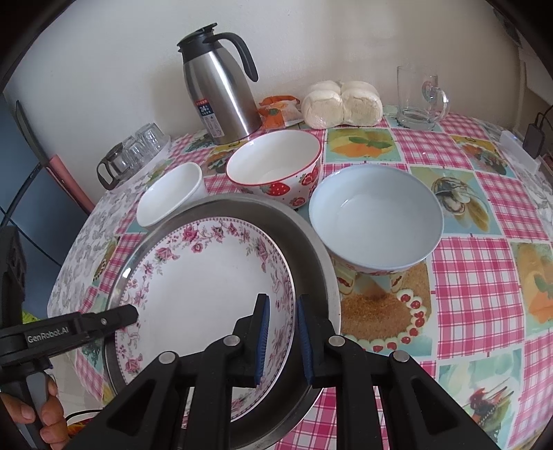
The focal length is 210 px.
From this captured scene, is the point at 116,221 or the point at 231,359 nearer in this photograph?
the point at 231,359

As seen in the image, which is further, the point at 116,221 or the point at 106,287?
the point at 116,221

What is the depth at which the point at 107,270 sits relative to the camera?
29.6 centimetres

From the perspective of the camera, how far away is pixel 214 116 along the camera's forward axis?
0.364m

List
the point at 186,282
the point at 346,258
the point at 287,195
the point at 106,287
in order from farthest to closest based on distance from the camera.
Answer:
the point at 106,287 → the point at 287,195 → the point at 186,282 → the point at 346,258

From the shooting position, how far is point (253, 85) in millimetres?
437

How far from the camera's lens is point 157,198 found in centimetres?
28.2

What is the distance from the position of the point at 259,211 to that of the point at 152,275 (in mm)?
132

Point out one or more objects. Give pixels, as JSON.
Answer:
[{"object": "worktop", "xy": [484, 277]}]

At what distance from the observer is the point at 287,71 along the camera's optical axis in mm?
393

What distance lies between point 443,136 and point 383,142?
142 mm

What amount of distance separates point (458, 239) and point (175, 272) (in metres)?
0.300

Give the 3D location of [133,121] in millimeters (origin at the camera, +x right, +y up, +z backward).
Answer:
(-549, 458, -554)

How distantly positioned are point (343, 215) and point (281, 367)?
0.142m

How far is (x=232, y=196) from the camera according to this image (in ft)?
0.649

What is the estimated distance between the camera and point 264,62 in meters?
0.379

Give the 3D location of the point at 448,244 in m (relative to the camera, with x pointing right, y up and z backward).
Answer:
(0.175, 0.000, -0.170)

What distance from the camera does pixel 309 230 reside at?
5.85 inches
